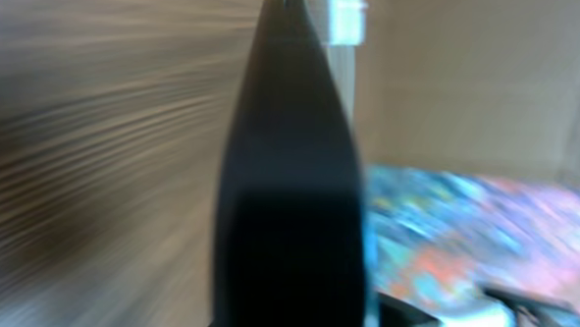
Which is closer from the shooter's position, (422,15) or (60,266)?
(60,266)

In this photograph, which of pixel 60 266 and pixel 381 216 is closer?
pixel 60 266

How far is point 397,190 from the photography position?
894 mm

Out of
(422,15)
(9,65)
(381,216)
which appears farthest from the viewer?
(381,216)

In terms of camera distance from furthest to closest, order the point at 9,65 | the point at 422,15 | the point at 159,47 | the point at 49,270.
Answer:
the point at 422,15 > the point at 159,47 > the point at 49,270 > the point at 9,65

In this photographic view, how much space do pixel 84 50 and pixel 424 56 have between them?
747 mm

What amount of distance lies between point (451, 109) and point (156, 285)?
76.3 cm

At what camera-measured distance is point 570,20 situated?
62.0 cm

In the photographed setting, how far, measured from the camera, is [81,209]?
0.14 metres

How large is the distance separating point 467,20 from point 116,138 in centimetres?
75.8

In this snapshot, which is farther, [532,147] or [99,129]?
[532,147]

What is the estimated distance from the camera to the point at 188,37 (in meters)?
0.20

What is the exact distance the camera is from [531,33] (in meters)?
0.65

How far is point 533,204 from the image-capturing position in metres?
0.79

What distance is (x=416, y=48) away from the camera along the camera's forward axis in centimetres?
73.6

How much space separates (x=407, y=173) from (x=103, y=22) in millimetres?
830

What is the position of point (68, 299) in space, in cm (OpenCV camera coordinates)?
(-10.2, 6.2, 14.3)

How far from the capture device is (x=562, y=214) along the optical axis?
0.77 m

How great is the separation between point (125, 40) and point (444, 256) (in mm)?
993

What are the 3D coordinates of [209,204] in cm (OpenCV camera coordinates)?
(-5.9, 3.0, 23.4)

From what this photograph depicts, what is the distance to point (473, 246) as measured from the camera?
88.5 cm

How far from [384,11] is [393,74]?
0.14 meters

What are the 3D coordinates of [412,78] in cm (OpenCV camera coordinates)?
(29.3, -20.4, 76.4)
